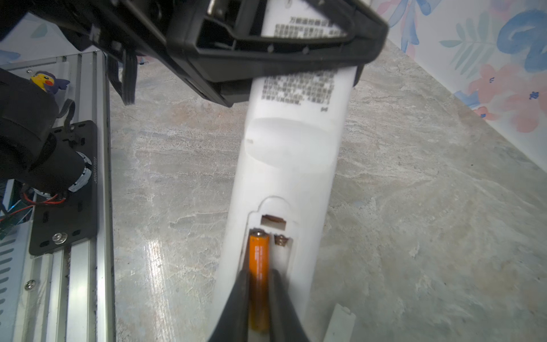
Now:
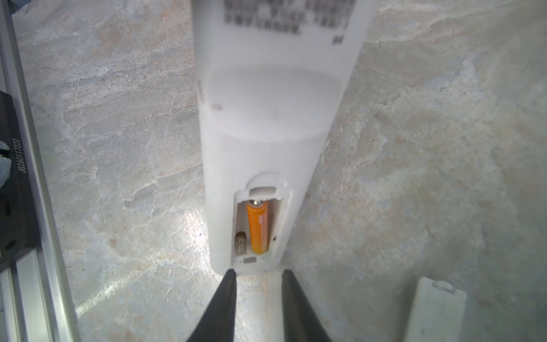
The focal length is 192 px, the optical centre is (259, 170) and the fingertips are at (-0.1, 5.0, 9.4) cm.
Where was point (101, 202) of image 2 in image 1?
[152, 219]
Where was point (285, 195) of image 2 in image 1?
[293, 233]
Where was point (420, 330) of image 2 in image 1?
[332, 332]
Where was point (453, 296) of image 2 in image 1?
[349, 316]
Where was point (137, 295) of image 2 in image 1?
[167, 288]
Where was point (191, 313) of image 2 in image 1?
[202, 307]
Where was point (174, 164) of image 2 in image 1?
[209, 207]
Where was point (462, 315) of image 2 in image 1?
[352, 327]
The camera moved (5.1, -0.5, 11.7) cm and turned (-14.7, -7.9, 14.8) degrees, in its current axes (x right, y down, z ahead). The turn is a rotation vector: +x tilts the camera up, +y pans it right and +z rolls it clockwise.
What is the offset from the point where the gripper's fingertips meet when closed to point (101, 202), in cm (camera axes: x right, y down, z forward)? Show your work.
Same point in image 1: (152, 219)
Lens distortion: small
Corrected for the turn = (152, 219) rotated by (14.7, 7.9, -14.8) degrees = (196, 188)
Parallax in x = 196 - 101 = 95 px
Pixels from centre = 196 - 259 = -63 px
Depth = (focal length * move right - pixels from centre * move ahead) / parallax = (192 * 5.1 - (-63) * 11.7) / 95 = (979.2 - (-737.1)) / 95 = 1716.3 / 95 = 18.1 cm
Right of the camera ~ -14.8 cm
Down from the camera ~ 2.8 cm
Offset = (right, down, depth) - fingertips = (-14.8, 2.8, 18.1) - (-0.1, 5.0, 9.4) = (-14.7, -2.2, 8.7) cm
Would the fingertips close on that exact spot? no
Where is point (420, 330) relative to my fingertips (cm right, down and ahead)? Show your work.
Same point in image 1: (332, 332)
Lens distortion: small
Corrected for the turn = (332, 332) rotated by (14.7, 7.9, -14.8) degrees = (381, 246)
Parallax in y = 246 - 330 = -84 px
Pixels from centre = 246 - 170 = 76 px
Depth = (focal length * move down - pixels from centre * move ahead) / parallax = (192 * (-0.5) - 76 * 11.7) / (-84) = (-96 - 889.2) / (-84) = -985.2 / (-84) = 11.7 cm
Right of the camera ~ 9.9 cm
Down from the camera ~ 9.1 cm
Offset = (right, down, depth) - fingertips = (9.9, 9.1, 11.7) - (-0.1, 5.0, 9.4) = (10.0, 4.1, 2.3) cm
Would the fingertips close on that exact spot? no
